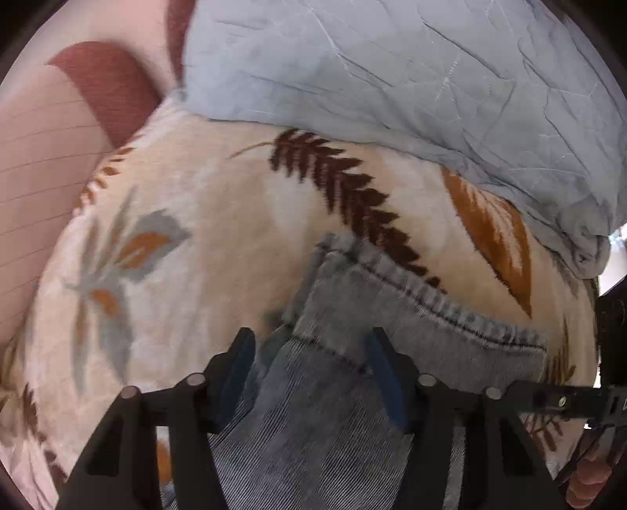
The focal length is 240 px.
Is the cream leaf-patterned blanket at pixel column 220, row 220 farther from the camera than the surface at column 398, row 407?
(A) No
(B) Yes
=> B
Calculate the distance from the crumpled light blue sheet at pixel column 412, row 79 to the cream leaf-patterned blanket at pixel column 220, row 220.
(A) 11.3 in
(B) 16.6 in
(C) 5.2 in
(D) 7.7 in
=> D
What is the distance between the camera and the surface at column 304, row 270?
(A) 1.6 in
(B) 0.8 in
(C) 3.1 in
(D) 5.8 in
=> D
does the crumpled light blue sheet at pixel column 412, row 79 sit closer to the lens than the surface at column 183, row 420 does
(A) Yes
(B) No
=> B
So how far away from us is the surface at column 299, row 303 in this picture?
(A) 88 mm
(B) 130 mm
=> B
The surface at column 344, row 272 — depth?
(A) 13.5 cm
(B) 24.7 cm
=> A
